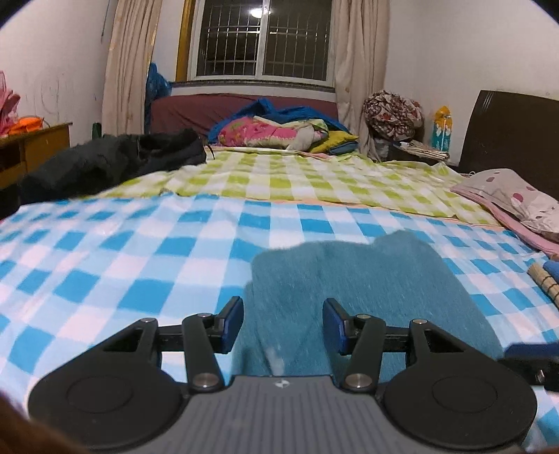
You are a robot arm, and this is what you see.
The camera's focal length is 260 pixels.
Q: Please identify which of the black jacket at 112,164 and the surface at 290,226 is nearest the camera.
A: surface at 290,226
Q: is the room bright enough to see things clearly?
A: yes, it's well lit and most things are easy to make out.
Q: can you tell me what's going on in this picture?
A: a bedroom with checked sheets on the bed, a folded teal garment near black gripper fingers, and more clothes and fabric lying around in front of a curtained window.
Q: Straight-line distance, the green-checked sheet at 297,175 to the blue-checked sheet at 105,265 (centimeters)?
A: 59.8
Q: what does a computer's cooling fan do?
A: it moves air through the machine to carry heat away from the parts inside.
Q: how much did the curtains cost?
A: can't tell from a photo.
Q: Measure the straight-line distance from the black jacket at 112,164 to the surface at 343,269. Use centimeters.
A: 65.5
Q: Would you say the blue-checked sheet at 105,265 sits under 20 cm away from the camera?
A: No
